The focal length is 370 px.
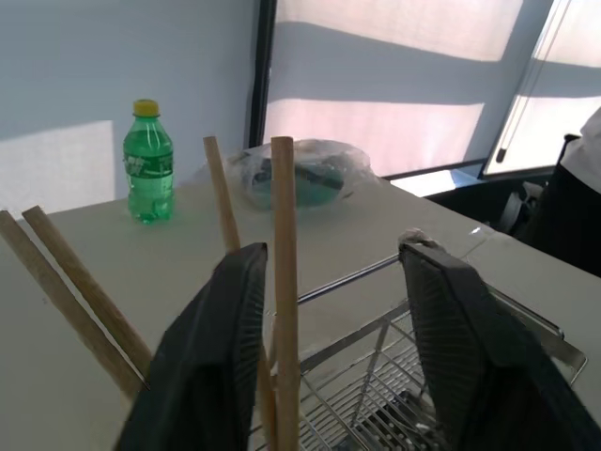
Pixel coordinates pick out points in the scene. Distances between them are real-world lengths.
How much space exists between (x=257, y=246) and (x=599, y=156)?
37.71 inches

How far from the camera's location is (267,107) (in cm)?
94.0

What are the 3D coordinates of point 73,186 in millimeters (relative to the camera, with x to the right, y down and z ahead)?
(-432, -79, 701)

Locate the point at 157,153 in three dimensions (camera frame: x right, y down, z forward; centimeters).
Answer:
(-17.8, -9.3, 46.2)

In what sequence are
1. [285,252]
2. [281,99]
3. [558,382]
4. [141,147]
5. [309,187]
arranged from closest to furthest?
[558,382]
[285,252]
[141,147]
[309,187]
[281,99]

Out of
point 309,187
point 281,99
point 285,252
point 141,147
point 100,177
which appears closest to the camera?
point 285,252

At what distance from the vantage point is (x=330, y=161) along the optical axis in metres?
0.596

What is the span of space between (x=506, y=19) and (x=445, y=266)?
1569 millimetres

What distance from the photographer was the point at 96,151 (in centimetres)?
70.2

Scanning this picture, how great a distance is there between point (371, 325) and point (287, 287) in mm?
83

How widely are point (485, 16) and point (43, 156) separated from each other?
1335 millimetres

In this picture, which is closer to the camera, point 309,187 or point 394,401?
point 394,401

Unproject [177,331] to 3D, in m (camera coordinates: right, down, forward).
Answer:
(-0.023, 0.019, 0.068)

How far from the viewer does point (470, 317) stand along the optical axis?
6.6 centimetres

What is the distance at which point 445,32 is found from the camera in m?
1.151

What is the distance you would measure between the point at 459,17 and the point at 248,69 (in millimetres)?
746

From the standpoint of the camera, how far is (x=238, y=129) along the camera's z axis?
913 millimetres

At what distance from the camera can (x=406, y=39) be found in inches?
42.58

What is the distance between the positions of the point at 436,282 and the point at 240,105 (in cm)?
88.3

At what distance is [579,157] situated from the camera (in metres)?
0.817

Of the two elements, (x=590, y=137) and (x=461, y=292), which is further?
(x=590, y=137)

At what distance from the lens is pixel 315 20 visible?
890mm
